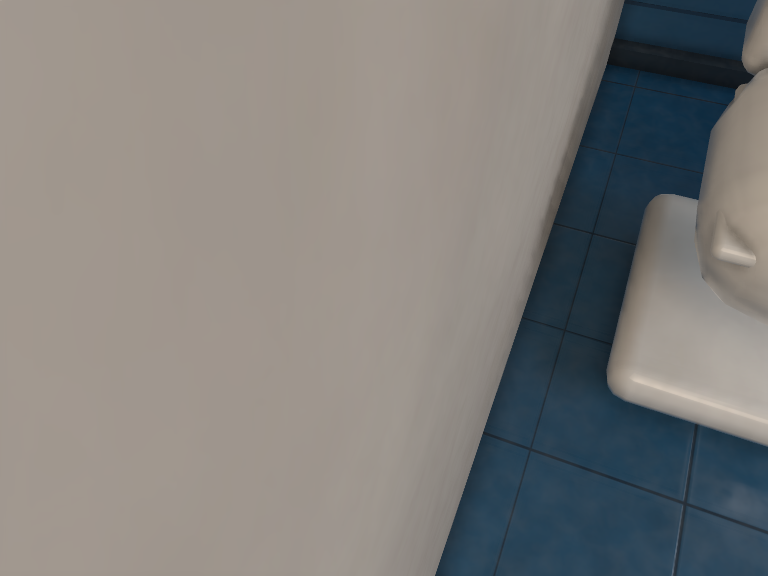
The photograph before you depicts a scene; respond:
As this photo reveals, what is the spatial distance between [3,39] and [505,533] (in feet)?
4.21

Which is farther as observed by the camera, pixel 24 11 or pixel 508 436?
pixel 508 436

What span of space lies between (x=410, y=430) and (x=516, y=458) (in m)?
0.95

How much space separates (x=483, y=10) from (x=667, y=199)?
4.427ft

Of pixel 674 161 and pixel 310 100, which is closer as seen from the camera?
pixel 310 100

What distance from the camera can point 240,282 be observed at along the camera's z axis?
0.467 feet

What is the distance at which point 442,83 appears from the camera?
25.3cm

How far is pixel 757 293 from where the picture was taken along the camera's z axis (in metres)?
0.94

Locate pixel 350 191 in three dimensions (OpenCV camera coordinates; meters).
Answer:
(-0.010, -0.028, 0.191)

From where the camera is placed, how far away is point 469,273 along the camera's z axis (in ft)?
1.56

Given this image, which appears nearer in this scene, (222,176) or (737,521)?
(222,176)

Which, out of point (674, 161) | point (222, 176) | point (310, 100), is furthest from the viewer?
point (674, 161)

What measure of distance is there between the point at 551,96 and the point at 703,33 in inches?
59.09

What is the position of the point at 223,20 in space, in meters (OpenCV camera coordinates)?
(-0.027, -0.045, 0.109)

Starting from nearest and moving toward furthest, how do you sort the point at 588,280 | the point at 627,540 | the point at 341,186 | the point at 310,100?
the point at 310,100 < the point at 341,186 < the point at 627,540 < the point at 588,280

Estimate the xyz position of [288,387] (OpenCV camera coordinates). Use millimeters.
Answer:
(-28, 29, 189)

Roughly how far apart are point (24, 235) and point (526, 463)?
1313 mm

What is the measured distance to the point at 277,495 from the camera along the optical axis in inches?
8.19

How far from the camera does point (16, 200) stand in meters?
0.08

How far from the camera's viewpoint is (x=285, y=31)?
13.0cm

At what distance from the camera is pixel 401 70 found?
0.20m

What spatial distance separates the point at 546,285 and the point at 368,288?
4.475ft

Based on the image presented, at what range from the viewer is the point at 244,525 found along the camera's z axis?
18.8 cm
